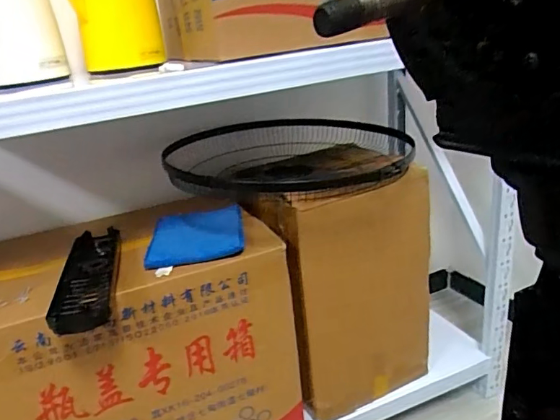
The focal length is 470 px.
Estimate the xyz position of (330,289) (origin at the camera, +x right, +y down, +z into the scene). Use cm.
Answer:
(10.2, 16.2, 97.6)

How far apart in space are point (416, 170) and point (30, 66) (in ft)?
2.799

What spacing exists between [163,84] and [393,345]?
0.766 m

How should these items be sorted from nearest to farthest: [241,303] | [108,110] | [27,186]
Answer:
1. [108,110]
2. [241,303]
3. [27,186]

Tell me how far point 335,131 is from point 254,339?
545 mm

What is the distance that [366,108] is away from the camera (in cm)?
126.6

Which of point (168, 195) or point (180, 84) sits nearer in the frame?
point (180, 84)

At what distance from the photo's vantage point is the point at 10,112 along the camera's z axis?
616mm

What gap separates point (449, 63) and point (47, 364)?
30.13 inches

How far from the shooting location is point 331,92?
1.192 metres

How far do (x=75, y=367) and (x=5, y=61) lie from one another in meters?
0.690

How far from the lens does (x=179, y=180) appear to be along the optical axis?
839mm

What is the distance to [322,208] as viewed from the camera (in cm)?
87.7

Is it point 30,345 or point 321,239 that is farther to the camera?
point 321,239

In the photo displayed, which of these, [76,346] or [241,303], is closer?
[76,346]

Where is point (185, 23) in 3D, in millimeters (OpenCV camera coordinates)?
(-171, -337, 843)

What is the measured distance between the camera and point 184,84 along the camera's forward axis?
2.270 ft

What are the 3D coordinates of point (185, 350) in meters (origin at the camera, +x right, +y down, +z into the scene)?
(-0.170, 0.252, 0.838)

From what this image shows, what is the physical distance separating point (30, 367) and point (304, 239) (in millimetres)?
520

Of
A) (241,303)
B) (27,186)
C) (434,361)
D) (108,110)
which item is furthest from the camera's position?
(434,361)

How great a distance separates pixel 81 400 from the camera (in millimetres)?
776

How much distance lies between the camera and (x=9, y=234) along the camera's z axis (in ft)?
3.485

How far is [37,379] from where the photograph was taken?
73.9 cm
